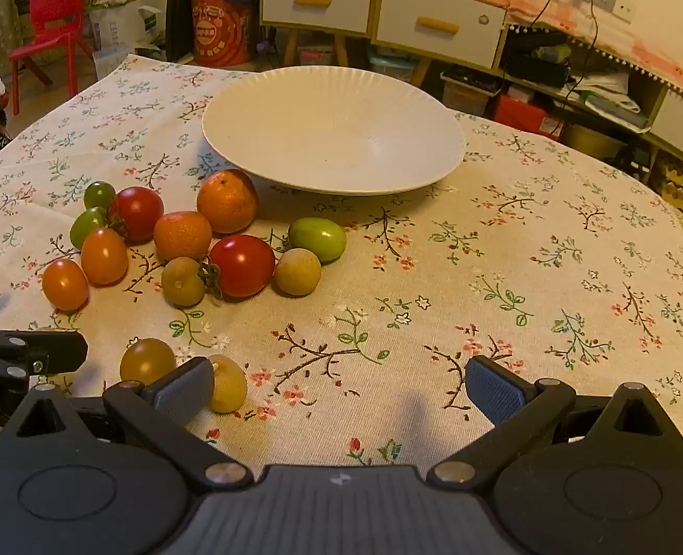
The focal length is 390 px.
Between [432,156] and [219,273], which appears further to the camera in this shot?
[432,156]

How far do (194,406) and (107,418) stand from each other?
3.7cm

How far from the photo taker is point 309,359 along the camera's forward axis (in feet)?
0.645

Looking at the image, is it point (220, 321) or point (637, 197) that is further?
point (637, 197)

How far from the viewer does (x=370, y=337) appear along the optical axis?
8.21 inches

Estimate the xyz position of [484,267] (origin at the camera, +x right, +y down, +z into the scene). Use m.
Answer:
(0.096, -0.006, 0.250)

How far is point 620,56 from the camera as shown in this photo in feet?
2.505

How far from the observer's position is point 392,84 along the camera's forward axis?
348mm

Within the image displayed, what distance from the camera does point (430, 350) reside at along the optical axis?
20.5 centimetres

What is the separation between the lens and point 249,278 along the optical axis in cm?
20.7

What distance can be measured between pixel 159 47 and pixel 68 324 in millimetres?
1565

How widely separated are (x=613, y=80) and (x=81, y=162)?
1.318 meters

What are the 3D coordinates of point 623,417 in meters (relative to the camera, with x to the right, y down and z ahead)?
(0.064, 0.032, 0.067)

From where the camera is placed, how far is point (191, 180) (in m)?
0.290

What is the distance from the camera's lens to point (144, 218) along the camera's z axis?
0.229m

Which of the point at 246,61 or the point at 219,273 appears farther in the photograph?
the point at 246,61

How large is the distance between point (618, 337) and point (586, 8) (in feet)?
3.929
